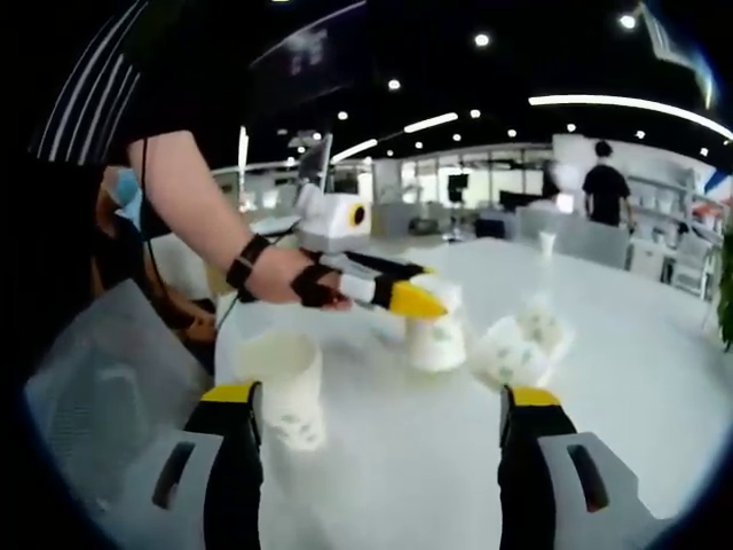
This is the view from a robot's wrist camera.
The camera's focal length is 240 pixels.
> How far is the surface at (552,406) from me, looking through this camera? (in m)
Depth: 0.068 metres.
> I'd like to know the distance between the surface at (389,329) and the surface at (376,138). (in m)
Best guess: 5.614 metres.
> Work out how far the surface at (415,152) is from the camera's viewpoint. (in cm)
Around 518.7 centimetres.
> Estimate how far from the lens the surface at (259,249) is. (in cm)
That's 24.3 centimetres.
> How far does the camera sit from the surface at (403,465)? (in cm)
Roughly 15.8 centimetres from the viewpoint.
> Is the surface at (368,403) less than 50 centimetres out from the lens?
yes
